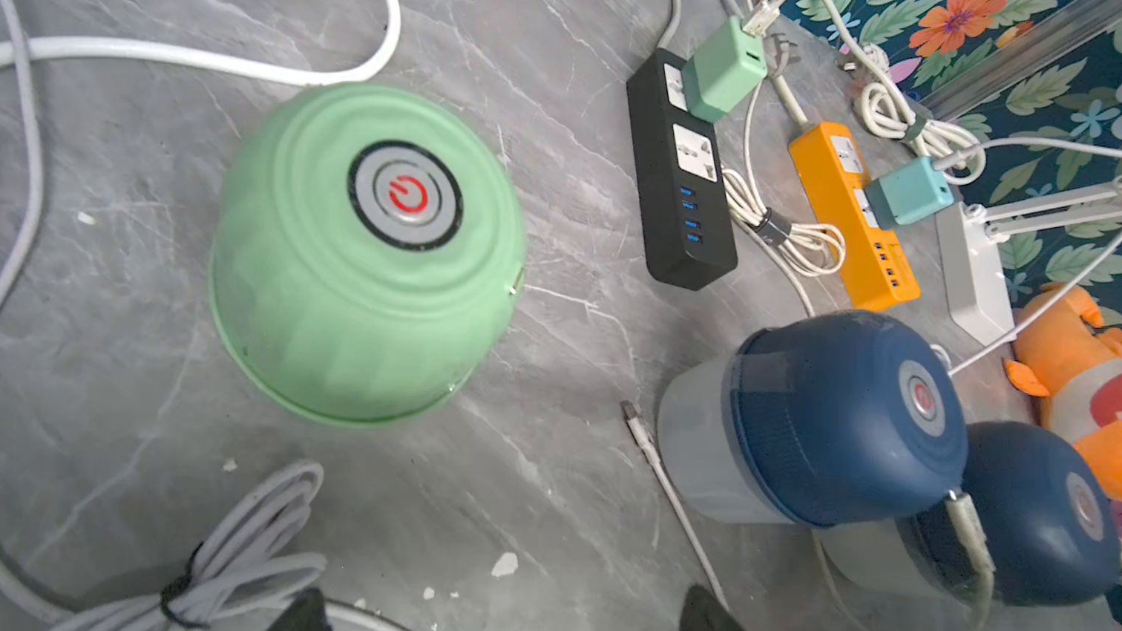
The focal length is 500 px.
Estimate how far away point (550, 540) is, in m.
0.234
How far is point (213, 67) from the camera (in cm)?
22.8
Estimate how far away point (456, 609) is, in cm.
20.6
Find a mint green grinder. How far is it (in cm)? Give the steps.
Position in the image: (372, 247)
Edges: (217, 230), (521, 283)
Size in the image = √((521 - 217)² + (283 - 230)²) = 309 px
True size ≈ 7.7 cm
Distance from the camera = focal length × true size / size in the image = 500 × 7.7 / 309 = 12.5 cm
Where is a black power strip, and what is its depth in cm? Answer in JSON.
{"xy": [689, 238], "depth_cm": 30.2}
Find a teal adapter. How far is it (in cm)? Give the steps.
Position in the image: (723, 71)
Edges: (698, 48), (745, 97)
Size in the image = √((745 - 698)² + (97 - 48)²) = 68 px
True size ≈ 4.6 cm
Distance from the camera = focal length × true size / size in the image = 500 × 4.6 / 68 = 33.8 cm
